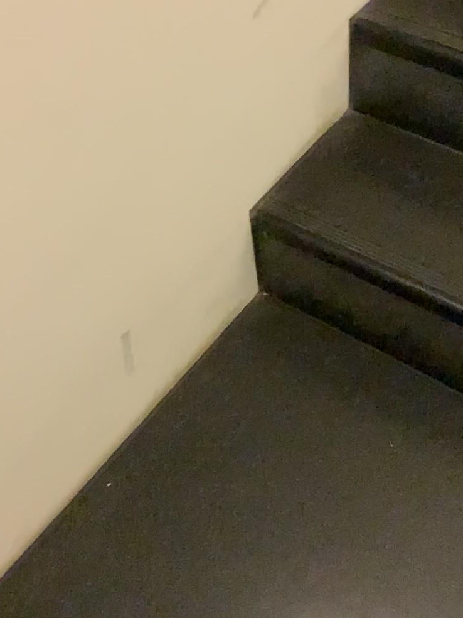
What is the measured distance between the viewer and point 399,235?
138cm

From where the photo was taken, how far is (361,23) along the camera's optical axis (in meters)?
1.44

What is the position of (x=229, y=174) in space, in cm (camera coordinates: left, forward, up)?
(0, 135, 18)

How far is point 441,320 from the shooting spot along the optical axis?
133cm

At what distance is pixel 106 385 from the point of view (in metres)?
1.32

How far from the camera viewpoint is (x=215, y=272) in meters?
1.45

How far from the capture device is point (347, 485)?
134 cm

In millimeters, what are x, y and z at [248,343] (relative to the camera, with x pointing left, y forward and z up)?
(-26, 1506, -52)

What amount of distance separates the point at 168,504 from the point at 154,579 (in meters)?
0.10

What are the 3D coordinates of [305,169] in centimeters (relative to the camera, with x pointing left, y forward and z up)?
(-11, 147, 21)

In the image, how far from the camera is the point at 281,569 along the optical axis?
1.28 meters

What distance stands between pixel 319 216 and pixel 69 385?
17.0 inches

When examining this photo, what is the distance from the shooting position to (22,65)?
3.07 feet

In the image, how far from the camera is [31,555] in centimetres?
132
